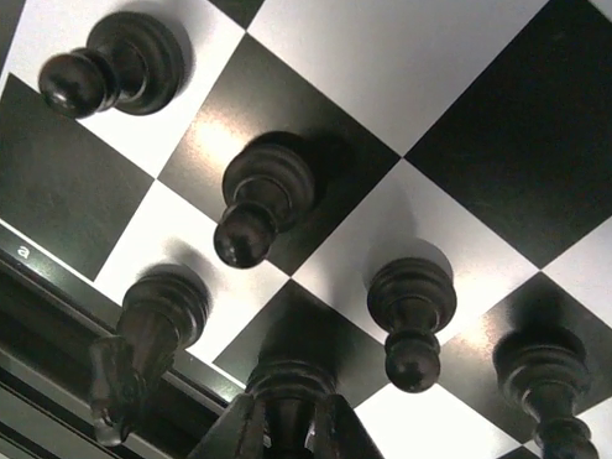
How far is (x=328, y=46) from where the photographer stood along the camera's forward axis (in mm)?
74

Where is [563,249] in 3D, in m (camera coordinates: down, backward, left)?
(0.003, -0.082, -0.043)

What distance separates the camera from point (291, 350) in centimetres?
10.3

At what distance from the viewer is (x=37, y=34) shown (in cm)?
8.1

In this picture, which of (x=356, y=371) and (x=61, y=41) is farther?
(x=356, y=371)

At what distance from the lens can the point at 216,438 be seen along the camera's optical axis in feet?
0.220

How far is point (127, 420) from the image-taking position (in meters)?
0.078

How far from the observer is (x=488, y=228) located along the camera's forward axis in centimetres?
8.3

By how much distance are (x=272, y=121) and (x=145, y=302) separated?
4.3 cm

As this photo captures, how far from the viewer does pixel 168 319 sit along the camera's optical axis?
9.3cm

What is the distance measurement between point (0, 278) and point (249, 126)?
12.9 cm

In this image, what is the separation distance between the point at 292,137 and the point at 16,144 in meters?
0.054

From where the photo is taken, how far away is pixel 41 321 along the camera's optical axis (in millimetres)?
162

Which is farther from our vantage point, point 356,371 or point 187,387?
point 187,387

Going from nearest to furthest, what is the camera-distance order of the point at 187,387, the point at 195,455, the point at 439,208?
1. the point at 195,455
2. the point at 439,208
3. the point at 187,387

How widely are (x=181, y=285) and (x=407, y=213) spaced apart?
0.153 feet

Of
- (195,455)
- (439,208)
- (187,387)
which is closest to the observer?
(195,455)

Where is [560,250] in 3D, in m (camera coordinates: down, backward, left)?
(0.004, -0.082, -0.043)

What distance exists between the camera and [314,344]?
0.101 meters

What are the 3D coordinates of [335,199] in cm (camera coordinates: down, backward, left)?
(-0.5, -8.5, -0.5)

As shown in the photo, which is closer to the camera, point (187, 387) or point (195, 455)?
point (195, 455)

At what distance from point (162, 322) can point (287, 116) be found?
0.149 feet

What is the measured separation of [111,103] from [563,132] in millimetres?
66
